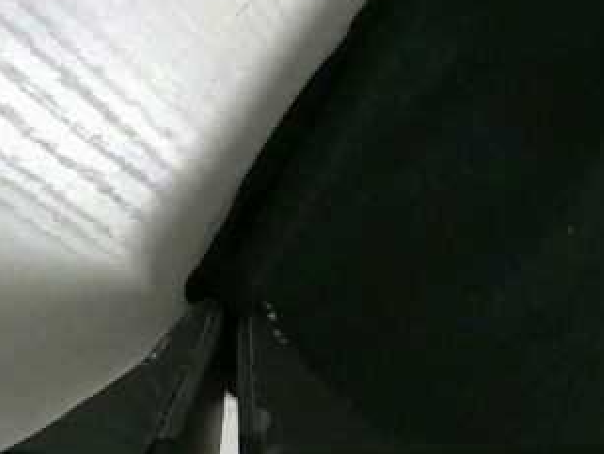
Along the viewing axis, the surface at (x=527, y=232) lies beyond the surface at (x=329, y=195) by five centimetres.
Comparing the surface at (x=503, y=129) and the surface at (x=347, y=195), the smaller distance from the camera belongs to the surface at (x=347, y=195).
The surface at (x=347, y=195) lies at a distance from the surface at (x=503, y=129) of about six centimetres.
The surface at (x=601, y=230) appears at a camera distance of twenty-five centimetres.
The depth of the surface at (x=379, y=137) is eighteen centimetres.
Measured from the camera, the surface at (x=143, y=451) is eight centimetres away.
